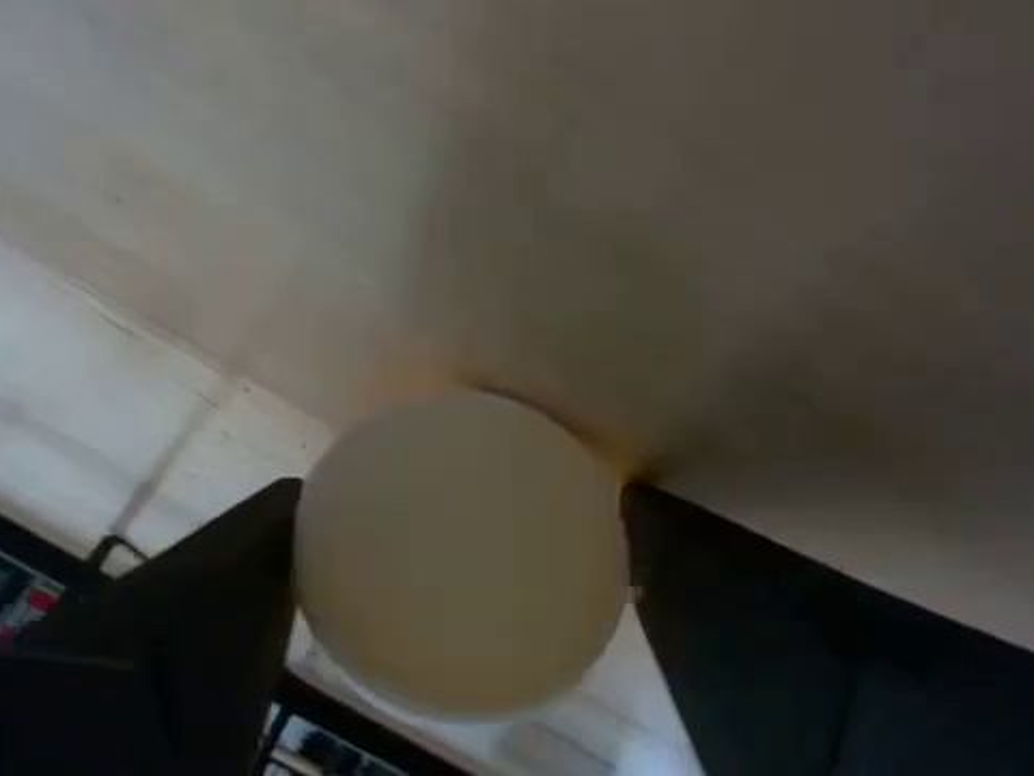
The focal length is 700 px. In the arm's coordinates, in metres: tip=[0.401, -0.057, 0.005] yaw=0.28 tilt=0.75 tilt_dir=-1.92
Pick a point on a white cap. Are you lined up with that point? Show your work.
White cap: pixel (462, 548)
Spot straight below the gripper: (478, 515)
Error right in the image: about 0.002 m
Error up in the image: about 0.015 m, after correcting for the viewing angle (in raw pixels, the point is below the landing spot)
Image right, in the arm's axes = (cos(yaw), sin(yaw)) = (cos(0.28), sin(0.28)) = (0.961, 0.276)
Image up, in the arm's axes = (-sin(yaw), cos(yaw)) = (-0.276, 0.961)
Move = error right * image right + error up * image up = 0.002 * (0.961, 0.276) + 0.015 * (-0.276, 0.961) = (-0.002, 0.015) m
Target = tip + move = (0.401, -0.057) + (-0.002, 0.015) = (0.399, -0.042) m
Distance to move = sqrt((-0.002)^2 + 0.015^2) = 0.015 m
Lined up (within 0.02 m)? 0.015 < 0.02, so yes
